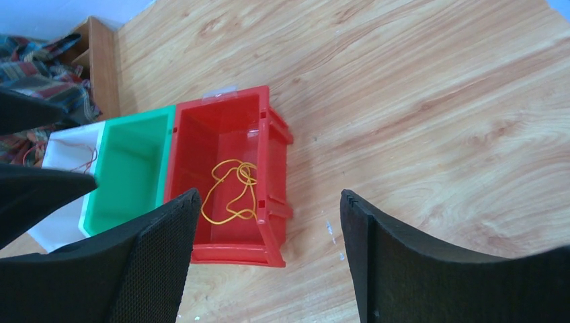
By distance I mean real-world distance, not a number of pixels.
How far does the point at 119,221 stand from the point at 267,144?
243 millimetres

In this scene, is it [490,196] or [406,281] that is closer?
[406,281]

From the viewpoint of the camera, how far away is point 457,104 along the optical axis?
0.963 ft

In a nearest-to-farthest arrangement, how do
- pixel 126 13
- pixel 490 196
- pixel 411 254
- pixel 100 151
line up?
1. pixel 411 254
2. pixel 490 196
3. pixel 100 151
4. pixel 126 13

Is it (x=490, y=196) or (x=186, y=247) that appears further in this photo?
(x=490, y=196)

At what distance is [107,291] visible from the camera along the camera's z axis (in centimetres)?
6.9

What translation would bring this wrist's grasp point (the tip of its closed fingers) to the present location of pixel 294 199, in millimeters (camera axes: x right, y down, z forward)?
(20, 26, 186)

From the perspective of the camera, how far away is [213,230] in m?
0.358

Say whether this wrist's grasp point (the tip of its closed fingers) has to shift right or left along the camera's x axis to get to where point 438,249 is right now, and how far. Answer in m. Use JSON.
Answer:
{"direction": "right", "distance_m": 0.046}

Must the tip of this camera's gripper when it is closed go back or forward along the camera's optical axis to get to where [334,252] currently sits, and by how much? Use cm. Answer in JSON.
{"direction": "forward", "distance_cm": 15.1}

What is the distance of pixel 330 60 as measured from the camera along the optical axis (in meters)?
0.368

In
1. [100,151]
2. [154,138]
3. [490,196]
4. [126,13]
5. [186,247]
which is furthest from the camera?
[126,13]

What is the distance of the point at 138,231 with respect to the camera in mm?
89

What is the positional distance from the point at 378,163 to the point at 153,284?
10.28 inches

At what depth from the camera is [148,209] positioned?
41.2 cm

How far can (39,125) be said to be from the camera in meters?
0.227

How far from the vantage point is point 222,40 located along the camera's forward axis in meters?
0.457

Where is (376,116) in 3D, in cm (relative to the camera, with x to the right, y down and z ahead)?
(10.6, -4.8, 32.3)

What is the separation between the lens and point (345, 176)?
31.8cm

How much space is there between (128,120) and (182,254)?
12.03 inches

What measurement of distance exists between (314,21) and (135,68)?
0.339 meters

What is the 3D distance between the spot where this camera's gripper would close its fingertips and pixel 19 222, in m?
0.155

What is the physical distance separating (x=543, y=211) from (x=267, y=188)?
0.780ft

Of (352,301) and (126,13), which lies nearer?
(352,301)

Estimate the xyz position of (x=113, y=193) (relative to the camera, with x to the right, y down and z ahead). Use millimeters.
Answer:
(-220, 44, 373)

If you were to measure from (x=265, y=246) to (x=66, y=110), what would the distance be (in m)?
0.371

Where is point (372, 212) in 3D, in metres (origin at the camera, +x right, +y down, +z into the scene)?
(0.034, 0.020, 0.109)
